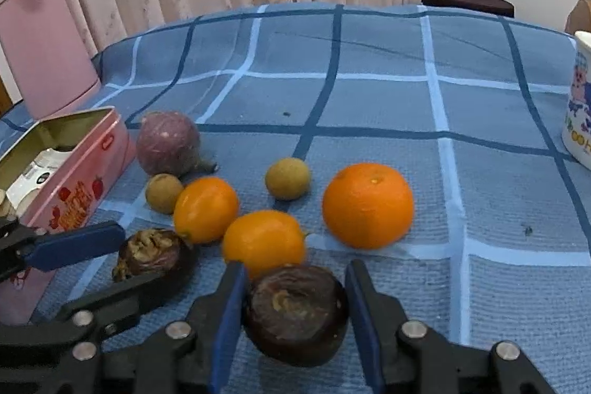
I'm about to grab the small yellowish fruit at (287, 178). How wide is it? In cm, please. 2.7 centimeters
Report the depth value at the small yellowish fruit at (287, 178). In cm, please. 18.8 centimeters
